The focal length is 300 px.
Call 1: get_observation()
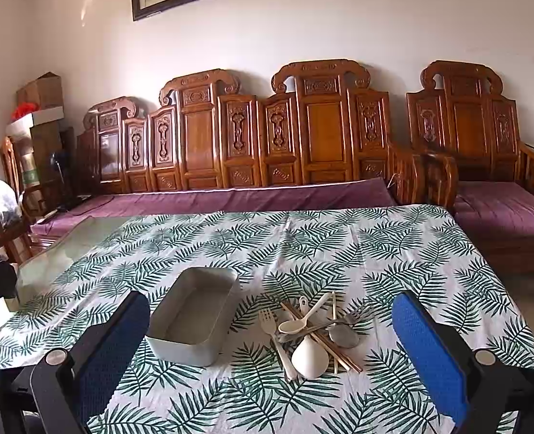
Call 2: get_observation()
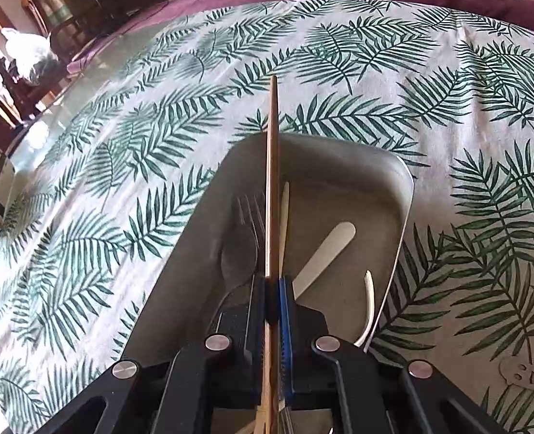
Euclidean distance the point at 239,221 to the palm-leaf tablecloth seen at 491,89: 0.30 meters.
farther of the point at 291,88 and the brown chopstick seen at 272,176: The point at 291,88.
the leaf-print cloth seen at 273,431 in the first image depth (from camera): 0.31 meters.
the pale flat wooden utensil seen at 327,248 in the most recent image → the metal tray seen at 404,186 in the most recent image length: 0.07 meters.
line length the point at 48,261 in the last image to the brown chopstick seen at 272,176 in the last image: 0.31 meters.
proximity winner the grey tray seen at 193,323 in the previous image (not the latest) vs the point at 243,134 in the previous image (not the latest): The grey tray seen at 193,323 in the previous image (not the latest).
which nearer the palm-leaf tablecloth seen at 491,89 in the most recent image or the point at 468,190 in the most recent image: The point at 468,190 in the most recent image.
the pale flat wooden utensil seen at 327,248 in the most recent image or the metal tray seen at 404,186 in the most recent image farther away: The pale flat wooden utensil.
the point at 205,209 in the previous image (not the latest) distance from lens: 1.36 meters.
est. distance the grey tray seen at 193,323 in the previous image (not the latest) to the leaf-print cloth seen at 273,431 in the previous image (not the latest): 0.27 meters.
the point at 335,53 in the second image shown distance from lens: 0.32 meters.
